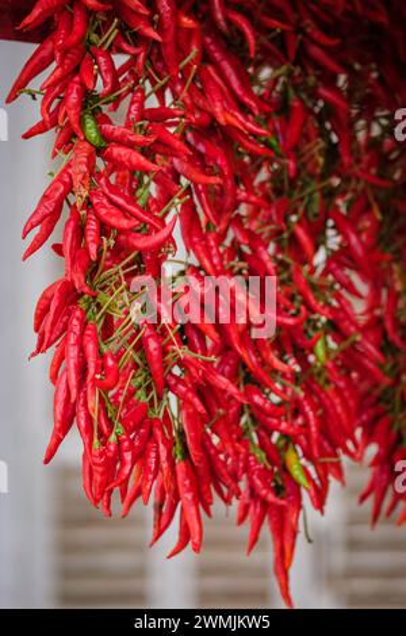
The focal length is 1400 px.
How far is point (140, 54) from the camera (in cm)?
84.6
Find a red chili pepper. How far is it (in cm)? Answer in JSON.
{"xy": [279, 551], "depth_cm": 96.8}
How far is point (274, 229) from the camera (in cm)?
98.8
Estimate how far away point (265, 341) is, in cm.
93.1
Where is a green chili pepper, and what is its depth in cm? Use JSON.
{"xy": [295, 467], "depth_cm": 96.5}
